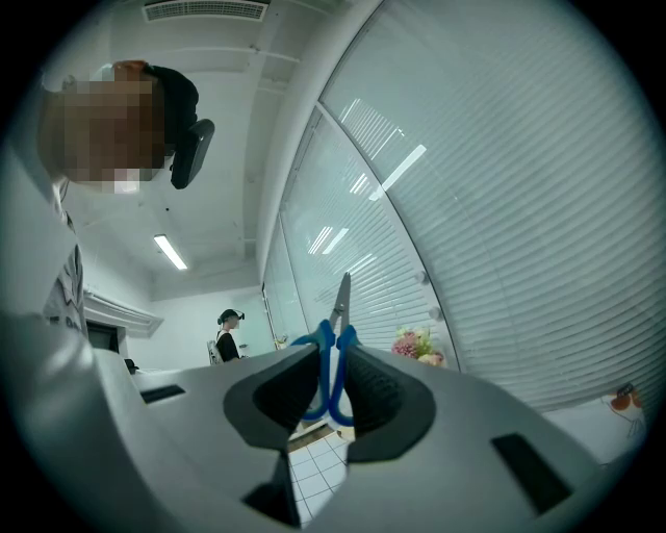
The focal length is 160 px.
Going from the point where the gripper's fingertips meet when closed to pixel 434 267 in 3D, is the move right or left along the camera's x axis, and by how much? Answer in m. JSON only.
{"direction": "right", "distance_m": 0.282}

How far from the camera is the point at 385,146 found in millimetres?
458

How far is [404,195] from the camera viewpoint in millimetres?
442

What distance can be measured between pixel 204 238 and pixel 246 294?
5.551 ft

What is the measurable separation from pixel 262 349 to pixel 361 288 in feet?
12.584

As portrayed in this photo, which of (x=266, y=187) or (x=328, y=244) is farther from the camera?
(x=266, y=187)

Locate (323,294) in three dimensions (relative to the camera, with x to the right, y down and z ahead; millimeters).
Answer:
(-77, 173, 969)

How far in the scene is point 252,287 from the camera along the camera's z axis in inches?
152.82

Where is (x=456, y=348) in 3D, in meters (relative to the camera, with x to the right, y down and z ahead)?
(0.337, 0.228, 0.345)

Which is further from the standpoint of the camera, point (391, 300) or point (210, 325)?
point (210, 325)

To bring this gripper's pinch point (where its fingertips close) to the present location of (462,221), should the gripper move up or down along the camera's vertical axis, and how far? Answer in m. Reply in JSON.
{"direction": "up", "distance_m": 0.164}

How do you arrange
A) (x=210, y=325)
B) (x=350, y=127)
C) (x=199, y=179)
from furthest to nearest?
(x=210, y=325), (x=199, y=179), (x=350, y=127)

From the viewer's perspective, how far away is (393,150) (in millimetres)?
436

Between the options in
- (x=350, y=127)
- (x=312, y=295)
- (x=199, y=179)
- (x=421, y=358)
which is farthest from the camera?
(x=199, y=179)

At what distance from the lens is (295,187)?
121.4 centimetres

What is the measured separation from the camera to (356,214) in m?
0.637

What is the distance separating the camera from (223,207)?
92.02 inches

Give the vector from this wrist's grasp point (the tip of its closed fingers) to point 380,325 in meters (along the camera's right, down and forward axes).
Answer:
(0.187, 0.183, 0.489)

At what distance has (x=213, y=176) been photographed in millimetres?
1757

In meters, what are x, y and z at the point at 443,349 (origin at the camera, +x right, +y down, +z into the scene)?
(0.308, 0.236, 0.365)

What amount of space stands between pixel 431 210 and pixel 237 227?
3495mm

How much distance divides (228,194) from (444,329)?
3.023m

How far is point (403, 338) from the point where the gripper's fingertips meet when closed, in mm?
333

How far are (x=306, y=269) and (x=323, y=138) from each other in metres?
0.868

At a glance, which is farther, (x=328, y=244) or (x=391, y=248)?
(x=328, y=244)

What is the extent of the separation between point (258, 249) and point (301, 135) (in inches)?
112.17

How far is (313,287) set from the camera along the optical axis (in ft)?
3.521
